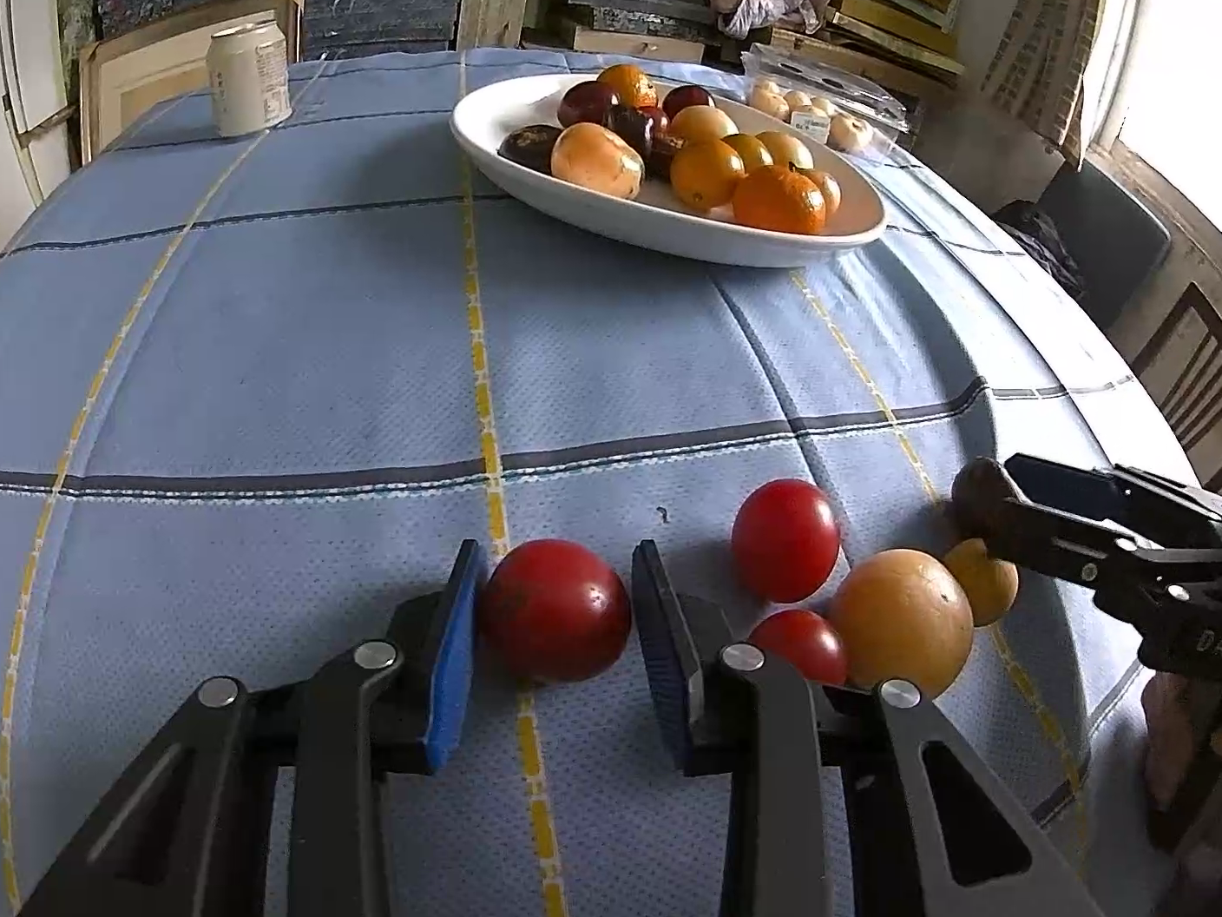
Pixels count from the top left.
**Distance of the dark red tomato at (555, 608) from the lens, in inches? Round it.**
~4 in

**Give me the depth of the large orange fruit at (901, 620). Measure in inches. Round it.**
~4 in

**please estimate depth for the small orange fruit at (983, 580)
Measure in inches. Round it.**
~5 in

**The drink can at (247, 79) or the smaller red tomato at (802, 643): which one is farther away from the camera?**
the drink can

